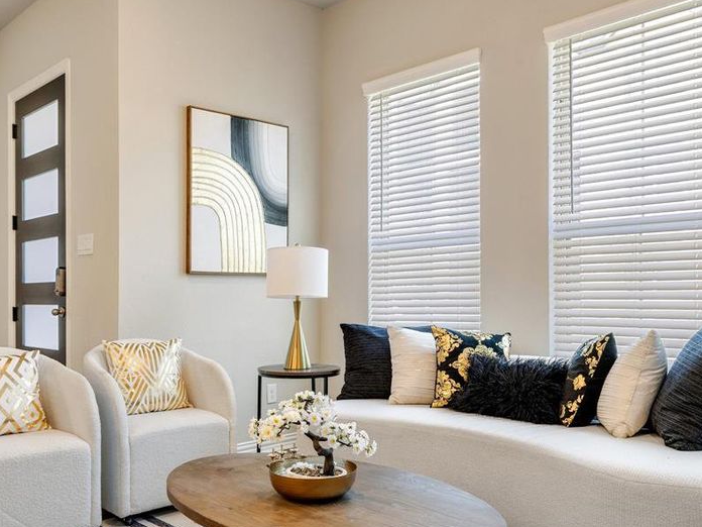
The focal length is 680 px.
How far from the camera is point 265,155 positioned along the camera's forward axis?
429 cm

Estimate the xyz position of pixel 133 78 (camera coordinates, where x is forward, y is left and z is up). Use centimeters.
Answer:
(373, 118, 101)

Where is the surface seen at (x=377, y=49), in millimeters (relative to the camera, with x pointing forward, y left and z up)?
(4298, -168, 1341)

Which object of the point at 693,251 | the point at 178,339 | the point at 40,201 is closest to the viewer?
the point at 693,251

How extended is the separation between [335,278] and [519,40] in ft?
6.12

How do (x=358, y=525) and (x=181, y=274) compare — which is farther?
(x=181, y=274)

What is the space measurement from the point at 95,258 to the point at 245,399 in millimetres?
1221

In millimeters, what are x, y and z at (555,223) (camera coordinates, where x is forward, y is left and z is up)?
(3378, -1016, 198)

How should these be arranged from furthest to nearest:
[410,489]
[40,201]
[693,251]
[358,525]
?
[40,201] > [693,251] > [410,489] > [358,525]

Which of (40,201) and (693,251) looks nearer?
(693,251)

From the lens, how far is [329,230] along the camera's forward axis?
4.58m

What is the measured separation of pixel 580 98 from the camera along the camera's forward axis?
3.32 metres

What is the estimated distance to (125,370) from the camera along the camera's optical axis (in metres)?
3.26

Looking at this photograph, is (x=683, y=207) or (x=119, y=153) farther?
(x=119, y=153)

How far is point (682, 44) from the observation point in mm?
2972

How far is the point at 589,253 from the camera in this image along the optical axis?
3.22 meters

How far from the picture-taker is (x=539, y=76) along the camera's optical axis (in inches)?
135

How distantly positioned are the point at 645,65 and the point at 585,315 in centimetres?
118

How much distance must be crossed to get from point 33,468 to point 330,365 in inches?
69.9

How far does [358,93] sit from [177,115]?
1.19 m

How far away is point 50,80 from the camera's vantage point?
437 centimetres

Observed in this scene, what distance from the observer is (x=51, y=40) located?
4366mm

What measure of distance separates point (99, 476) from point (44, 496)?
23 cm
